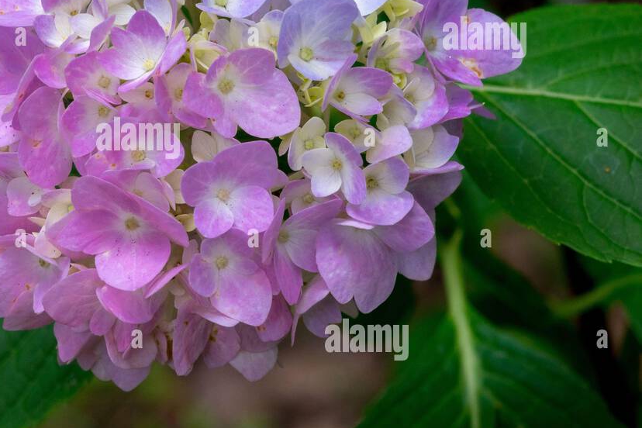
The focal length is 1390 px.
The magenta petal at (x=355, y=265) is at a depth of 28 cm.
The photo places the spot at pixel (x=35, y=29) at a depth of 28 cm.
Looking through the camera, the spot at pixel (x=237, y=101) is about 27 cm away.
The spot at pixel (x=7, y=42) is at a depth of 28 cm.
The distance between the camera and the spot at pixel (x=342, y=16) comes out to 27 cm.
The straight-line distance between the spot at pixel (x=237, y=101) and the magenta petal at (x=355, y=265) is 4 cm.
